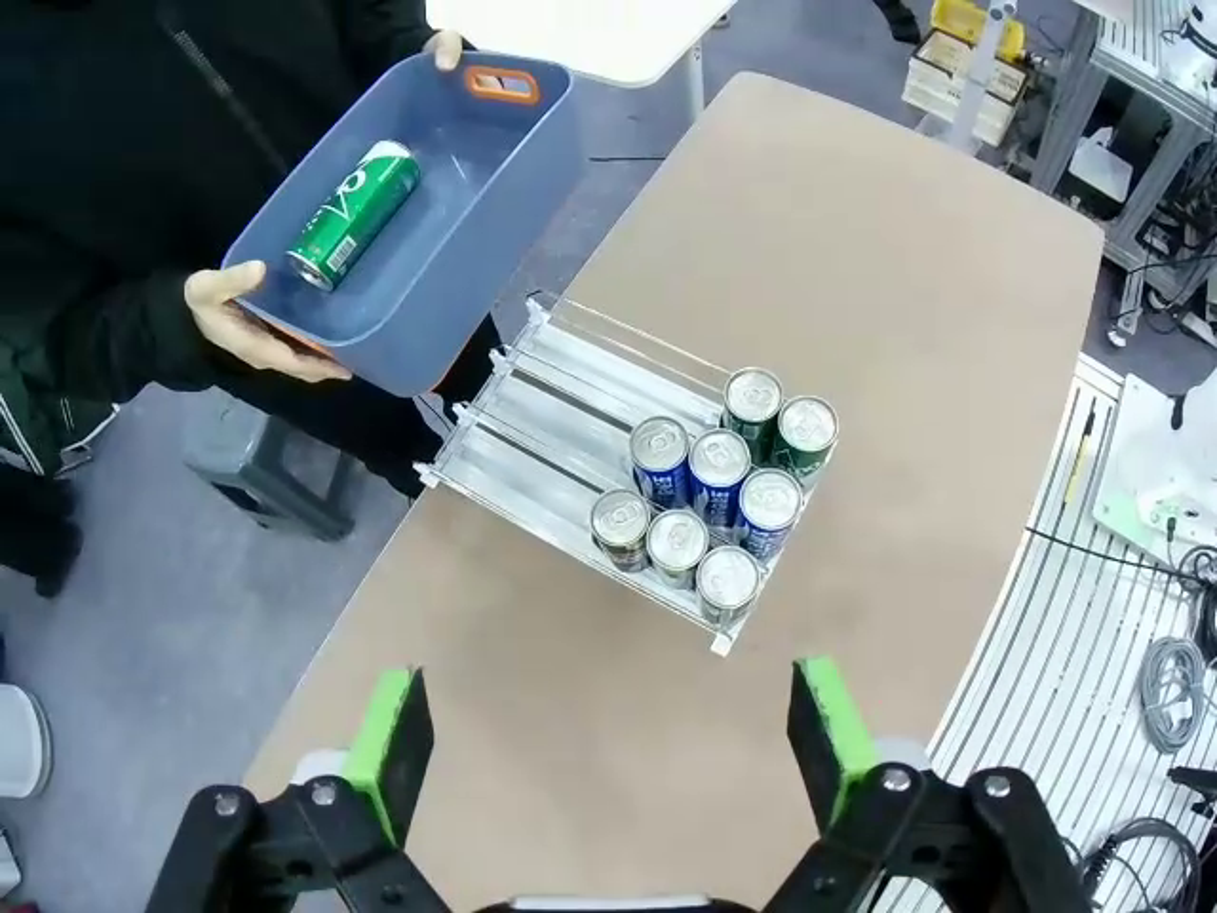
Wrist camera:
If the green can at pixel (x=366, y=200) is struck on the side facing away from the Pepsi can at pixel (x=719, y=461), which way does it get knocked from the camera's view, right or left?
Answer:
right
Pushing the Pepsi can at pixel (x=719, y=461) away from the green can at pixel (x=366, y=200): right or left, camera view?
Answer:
right
